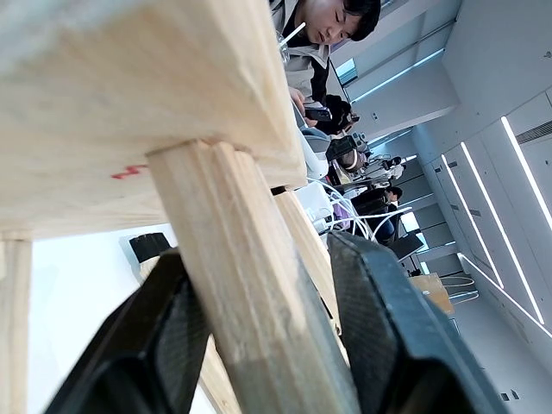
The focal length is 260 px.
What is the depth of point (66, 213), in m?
0.118
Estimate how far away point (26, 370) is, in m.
0.121
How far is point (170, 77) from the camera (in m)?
0.049
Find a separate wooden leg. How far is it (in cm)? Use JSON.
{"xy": [279, 351], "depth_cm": 5.9}
